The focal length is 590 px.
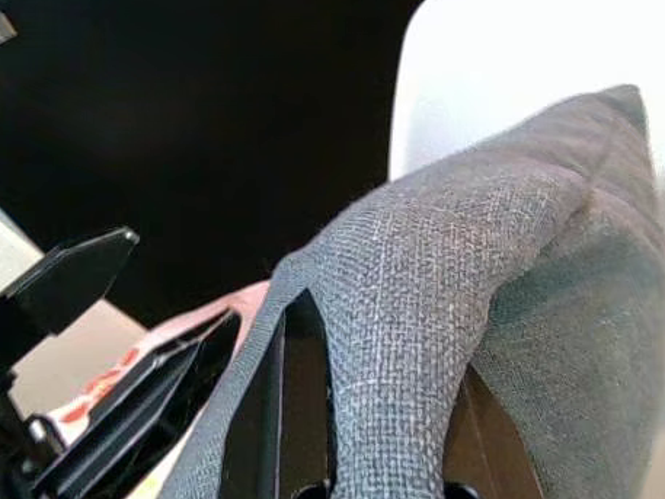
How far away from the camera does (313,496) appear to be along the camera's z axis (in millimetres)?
69

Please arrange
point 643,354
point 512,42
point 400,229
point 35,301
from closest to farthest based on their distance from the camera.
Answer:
point 400,229
point 643,354
point 35,301
point 512,42

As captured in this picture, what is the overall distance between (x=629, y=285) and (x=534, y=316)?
0.039m

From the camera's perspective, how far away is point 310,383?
0.251ft

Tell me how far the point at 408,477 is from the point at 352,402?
11 millimetres

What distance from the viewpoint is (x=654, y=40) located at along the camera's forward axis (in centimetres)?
42.7

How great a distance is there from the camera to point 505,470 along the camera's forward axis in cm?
7.1

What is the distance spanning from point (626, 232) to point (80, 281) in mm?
190

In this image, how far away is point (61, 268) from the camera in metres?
0.224

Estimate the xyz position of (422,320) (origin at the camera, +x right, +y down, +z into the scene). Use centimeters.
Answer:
(1.2, 1.0, 8.1)

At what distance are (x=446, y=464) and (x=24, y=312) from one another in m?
0.198

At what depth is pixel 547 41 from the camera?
1.488ft

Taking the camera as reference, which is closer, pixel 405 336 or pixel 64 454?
pixel 405 336

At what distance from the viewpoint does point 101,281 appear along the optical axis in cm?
23.3

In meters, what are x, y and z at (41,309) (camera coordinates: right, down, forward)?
(-0.111, 0.023, 0.221)

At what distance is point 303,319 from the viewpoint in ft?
0.286

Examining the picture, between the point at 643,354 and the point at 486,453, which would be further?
the point at 643,354

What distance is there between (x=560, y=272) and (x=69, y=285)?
0.589 feet

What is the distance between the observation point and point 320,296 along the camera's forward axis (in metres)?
0.091

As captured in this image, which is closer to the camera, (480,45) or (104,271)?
(104,271)

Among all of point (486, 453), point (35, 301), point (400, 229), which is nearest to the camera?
point (486, 453)

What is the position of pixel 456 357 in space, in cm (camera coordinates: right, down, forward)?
(1.6, 1.4, 7.8)

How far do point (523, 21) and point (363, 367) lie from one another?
0.449m
